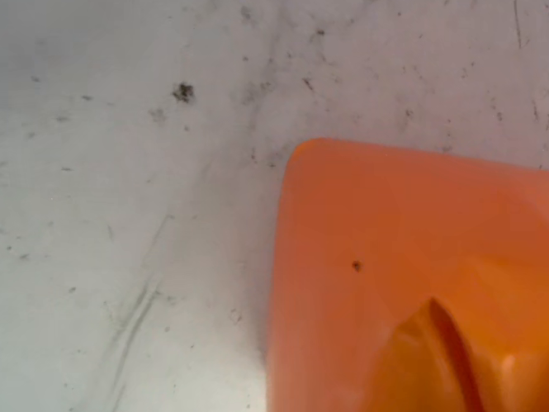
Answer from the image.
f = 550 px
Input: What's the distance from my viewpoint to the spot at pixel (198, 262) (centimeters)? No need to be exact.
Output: 20 centimeters
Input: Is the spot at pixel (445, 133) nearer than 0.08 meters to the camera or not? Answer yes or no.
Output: no
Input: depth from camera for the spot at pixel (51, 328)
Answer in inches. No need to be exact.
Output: 8 inches
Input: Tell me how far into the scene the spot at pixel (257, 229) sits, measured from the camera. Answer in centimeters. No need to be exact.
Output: 20 centimeters
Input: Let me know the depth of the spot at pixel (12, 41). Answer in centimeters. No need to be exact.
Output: 19 centimeters
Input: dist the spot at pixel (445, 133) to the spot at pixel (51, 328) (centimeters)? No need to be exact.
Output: 14 centimeters
